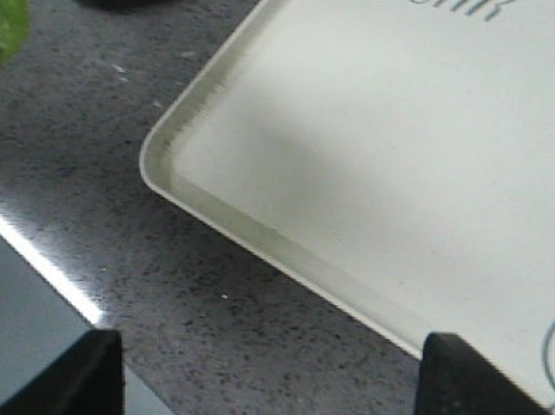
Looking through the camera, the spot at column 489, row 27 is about 38.7 cm away.
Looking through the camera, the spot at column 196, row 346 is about 34.3 cm away.
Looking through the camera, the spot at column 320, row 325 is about 32.5 cm away.
